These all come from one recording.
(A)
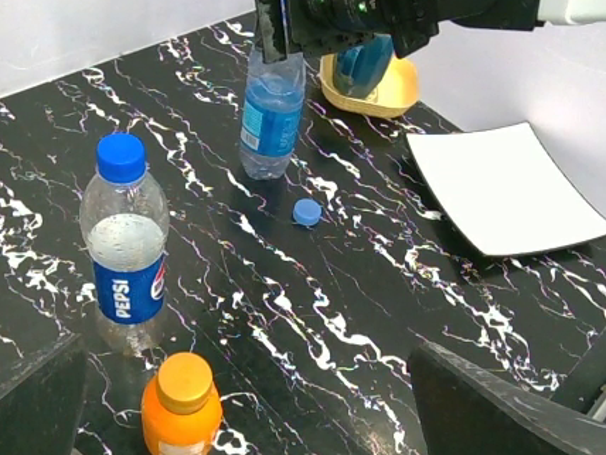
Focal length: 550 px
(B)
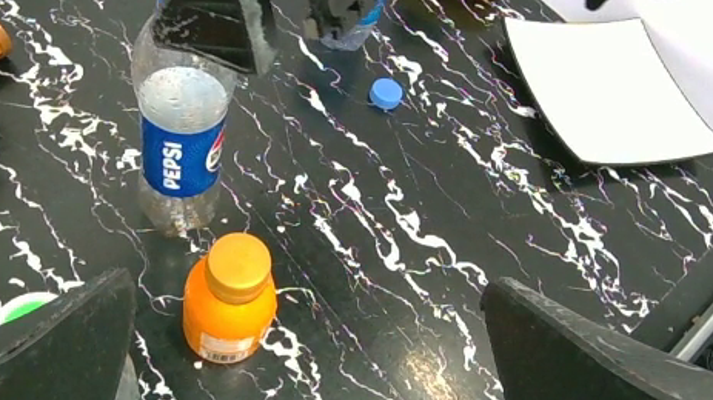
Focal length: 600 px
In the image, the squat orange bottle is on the left.
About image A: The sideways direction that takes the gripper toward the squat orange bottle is left.
